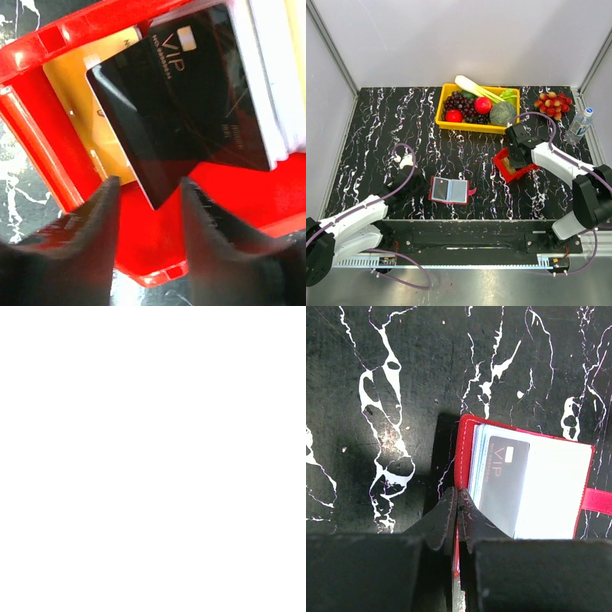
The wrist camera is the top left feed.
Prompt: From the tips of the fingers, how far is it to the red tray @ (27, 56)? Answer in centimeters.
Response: That's about 7.9 centimeters.

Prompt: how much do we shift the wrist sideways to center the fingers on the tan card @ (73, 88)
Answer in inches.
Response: Close to 1.7 inches left.

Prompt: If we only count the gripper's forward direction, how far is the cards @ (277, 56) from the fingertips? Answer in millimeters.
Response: About 38 millimeters.

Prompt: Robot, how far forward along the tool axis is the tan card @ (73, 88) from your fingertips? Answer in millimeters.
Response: Approx. 51 millimeters.

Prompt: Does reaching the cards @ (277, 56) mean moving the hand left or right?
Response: I'd say right.

